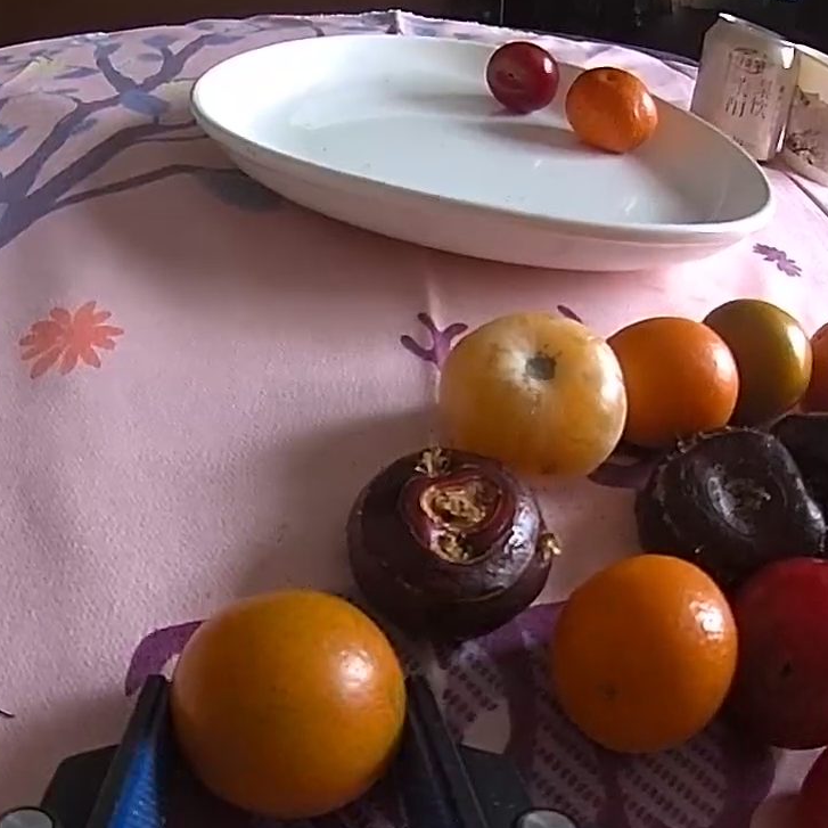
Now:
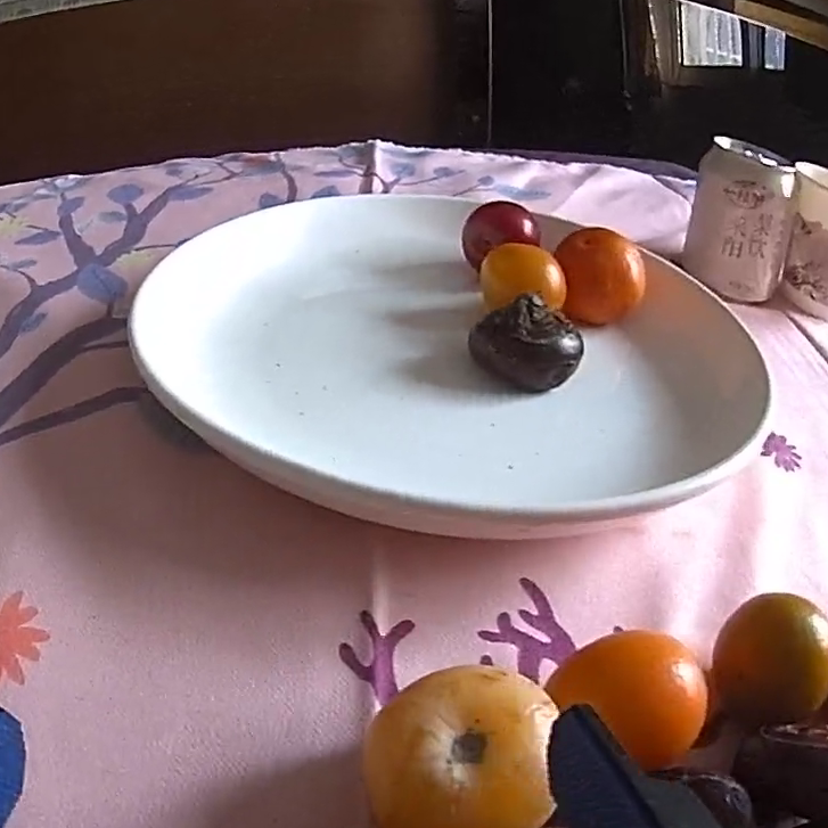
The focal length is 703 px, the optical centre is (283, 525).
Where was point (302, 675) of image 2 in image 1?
[369, 355]
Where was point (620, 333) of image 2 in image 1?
[635, 158]
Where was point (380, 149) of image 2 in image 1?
[402, 17]
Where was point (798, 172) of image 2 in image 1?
[798, 49]
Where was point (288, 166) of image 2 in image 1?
[315, 23]
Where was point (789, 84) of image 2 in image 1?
[801, 11]
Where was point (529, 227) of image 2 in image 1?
[549, 66]
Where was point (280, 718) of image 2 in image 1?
[352, 385]
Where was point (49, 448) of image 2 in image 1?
[110, 207]
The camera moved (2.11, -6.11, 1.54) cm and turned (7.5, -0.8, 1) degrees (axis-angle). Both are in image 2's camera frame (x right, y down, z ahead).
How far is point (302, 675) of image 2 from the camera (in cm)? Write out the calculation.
In image 1: (369, 355)
Lens distortion: small
Without the rotation = (369, 355) rotated by (-7.5, 0.8, -1) degrees = (375, 448)
Shift in y = 448 - 675 = -227 px
Pixels from centre = 448 - 525 = -77 px
Depth = (focal length * move down - pixels from centre * move ahead) / shift = (703 * (-6.11) - (-77) * 1.54) / (-227) = (-4295.33 - (-118.58)) / (-227) = -4176.75 / (-227) = 18.4 cm
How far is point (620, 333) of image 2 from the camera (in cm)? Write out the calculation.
In image 1: (635, 158)
Lens distortion: too large to triangulate
Estimated depth ~ 29.2 cm
